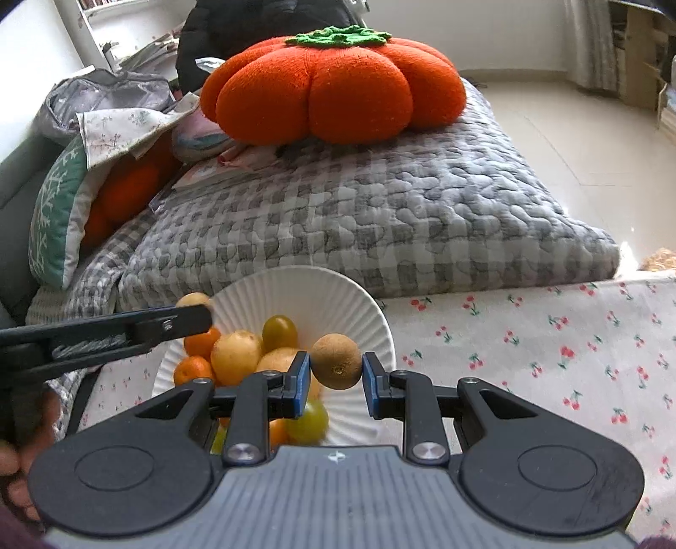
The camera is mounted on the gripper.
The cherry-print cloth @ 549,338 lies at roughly 198 millimetres from the camera.
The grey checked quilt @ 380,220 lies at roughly 259 millimetres from the camera.
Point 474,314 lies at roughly 230 millimetres from the camera.
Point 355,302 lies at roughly 231 millimetres from the camera.
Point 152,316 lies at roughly 126 millimetres from the camera.
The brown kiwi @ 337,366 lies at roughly 134 millimetres from the camera.
